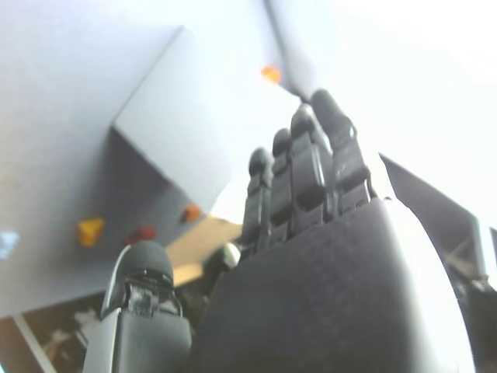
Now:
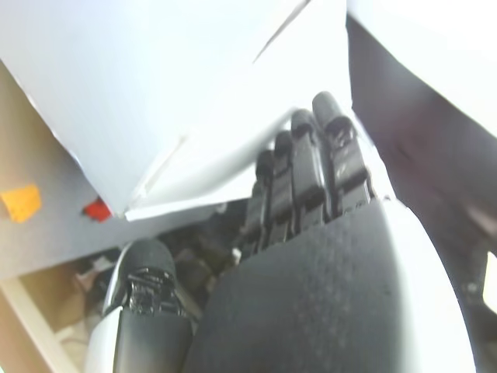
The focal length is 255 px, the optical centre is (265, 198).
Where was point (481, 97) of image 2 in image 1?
[403, 151]
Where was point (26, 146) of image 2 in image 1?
[108, 189]
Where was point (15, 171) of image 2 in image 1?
[95, 207]
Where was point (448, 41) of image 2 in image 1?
[374, 119]
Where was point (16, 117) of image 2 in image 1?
[110, 170]
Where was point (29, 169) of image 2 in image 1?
[102, 206]
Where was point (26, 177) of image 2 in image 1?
[98, 212]
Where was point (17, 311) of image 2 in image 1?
[32, 352]
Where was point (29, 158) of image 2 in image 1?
[105, 198]
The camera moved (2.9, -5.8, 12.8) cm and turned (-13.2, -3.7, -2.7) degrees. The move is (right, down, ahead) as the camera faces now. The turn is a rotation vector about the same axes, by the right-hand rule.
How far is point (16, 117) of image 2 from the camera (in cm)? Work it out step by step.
Match in image 1: (110, 170)
Lens distortion: too large to triangulate
Estimated depth ≈ 21.2 cm
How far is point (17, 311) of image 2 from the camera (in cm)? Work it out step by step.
Match in image 1: (32, 352)
Lens distortion: too large to triangulate
Estimated depth ≈ 53.3 cm
